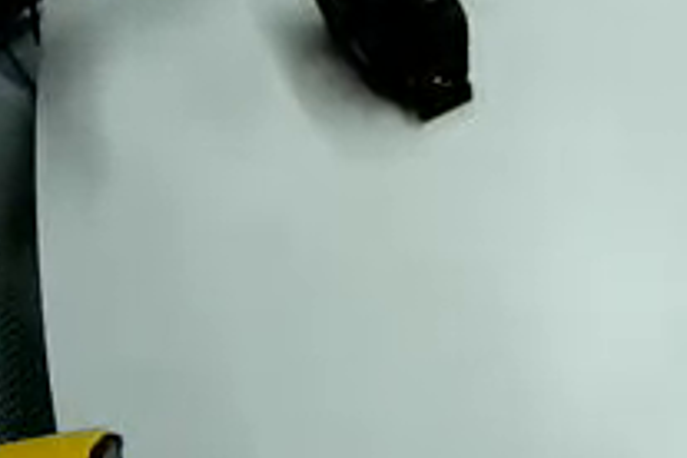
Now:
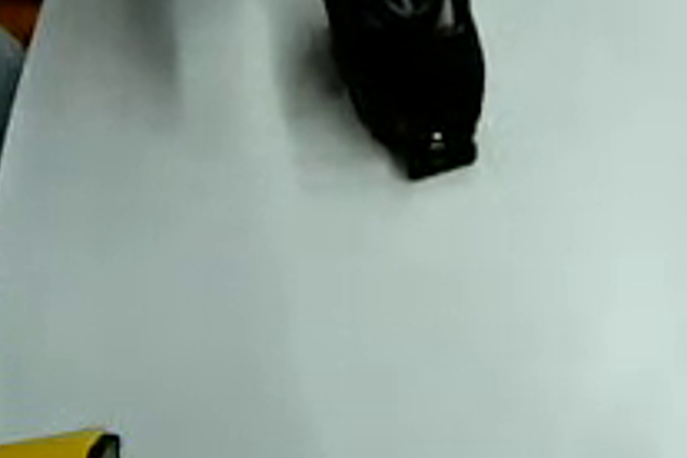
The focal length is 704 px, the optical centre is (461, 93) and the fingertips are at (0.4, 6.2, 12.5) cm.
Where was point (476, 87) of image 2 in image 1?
[463, 39]
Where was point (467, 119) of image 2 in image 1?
[460, 64]
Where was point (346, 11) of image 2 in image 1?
out of view
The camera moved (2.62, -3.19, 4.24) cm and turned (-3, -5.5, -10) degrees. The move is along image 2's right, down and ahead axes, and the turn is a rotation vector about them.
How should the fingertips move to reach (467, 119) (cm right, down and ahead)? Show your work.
In image 1: (460, 64)
Lens distortion: small
Corrected for the turn = (460, 64) rotated by (3, 5.5, 10) degrees = (536, 33)
Shift in y = 33 − 119 = -86 px
Pixels from centre = 33 − 93 = -60 px
Depth = (focal length × move down − pixels from centre × move ahead) / shift = (704 × (-3.19) − (-60) × 4.24) / (-86) = (-2245.76 − (-254.4)) / (-86) = -1991.36 / (-86) = 23.2 cm
Right of the camera = (x − centre x) × depth / focal length = (467 − 461) × 23.2 / 704 = 0.2 cm
Down from the camera = (y − centre y) × depth / focal length = (119 − 93) × 23.2 / 704 = 0.9 cm
From the fingertips = (right, down, depth) − fingertips = (0.2, 0.9, 23.2) − (0.4, 6.2, 12.5) = (-0.2, -5.3, 10.7) cm
Would closing now pinch that exact spot? no
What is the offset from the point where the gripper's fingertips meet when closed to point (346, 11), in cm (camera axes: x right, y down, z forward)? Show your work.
In image 1: out of view, so can't triangulate
Estimated depth ≈ 21.8 cm
Right of the camera = (x − centre x) × depth / focal length = (346 − 461) × 21.8 / 704 = -3.6 cm
Down from the camera = (y − centre y) × depth / focal length = (11 − 93) × 21.8 / 704 = -2.5 cm
From the fingertips = (right, down, depth) − fingertips = (-3.6, -2.5, 21.8) − (0.4, 6.2, 12.5) = (-4.0, -8.7, 9.3) cm
Would closing now pinch that exact spot? no
